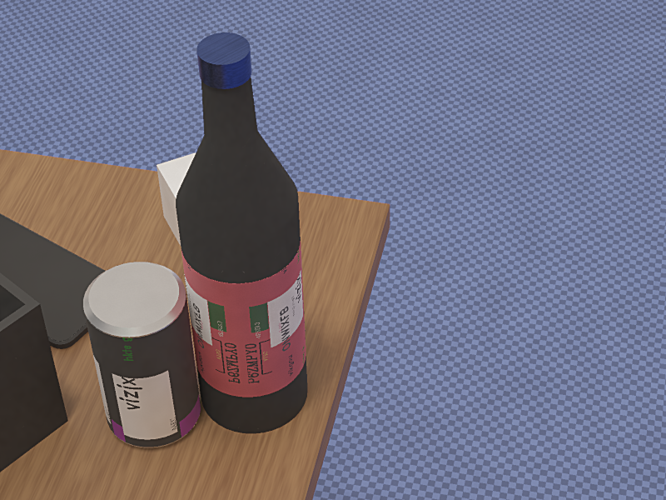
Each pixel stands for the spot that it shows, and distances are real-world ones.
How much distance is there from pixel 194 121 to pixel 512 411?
79.2 centimetres

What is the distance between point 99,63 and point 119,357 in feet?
5.530

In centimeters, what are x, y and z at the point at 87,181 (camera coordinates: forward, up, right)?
(117.2, 5.7, -20.2)

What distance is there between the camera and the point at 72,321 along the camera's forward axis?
3.447 feet

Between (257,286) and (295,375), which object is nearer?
(257,286)

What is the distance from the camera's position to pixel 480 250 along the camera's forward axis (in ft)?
7.130

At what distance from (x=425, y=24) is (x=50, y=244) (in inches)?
62.25

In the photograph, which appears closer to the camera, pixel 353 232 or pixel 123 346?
pixel 123 346

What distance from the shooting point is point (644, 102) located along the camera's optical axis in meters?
2.416

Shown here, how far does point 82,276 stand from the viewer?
1.083 m

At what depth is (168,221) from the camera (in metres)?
1.129

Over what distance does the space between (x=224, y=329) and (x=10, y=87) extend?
1676 millimetres

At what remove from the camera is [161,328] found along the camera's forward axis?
2.939 ft

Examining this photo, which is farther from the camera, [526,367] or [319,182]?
[319,182]

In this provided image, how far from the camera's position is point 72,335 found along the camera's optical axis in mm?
1041

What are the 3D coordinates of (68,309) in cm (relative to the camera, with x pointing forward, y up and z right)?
(105.9, -4.4, -19.7)

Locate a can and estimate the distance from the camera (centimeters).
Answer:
[143,353], 90.4 centimeters

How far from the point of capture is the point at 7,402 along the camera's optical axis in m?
0.934
